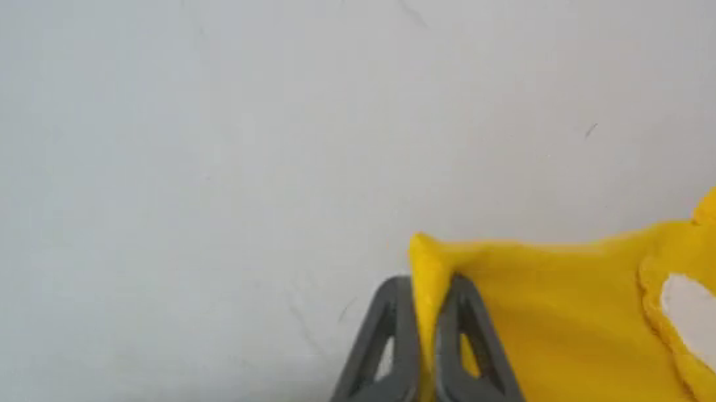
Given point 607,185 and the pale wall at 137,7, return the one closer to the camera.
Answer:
the pale wall at 137,7
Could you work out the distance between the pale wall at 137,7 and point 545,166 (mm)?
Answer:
281 mm
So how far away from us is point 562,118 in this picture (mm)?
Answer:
434 mm
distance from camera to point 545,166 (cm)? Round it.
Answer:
45 cm
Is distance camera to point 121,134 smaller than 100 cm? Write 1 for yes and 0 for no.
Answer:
1
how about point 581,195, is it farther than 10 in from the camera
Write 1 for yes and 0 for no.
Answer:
1
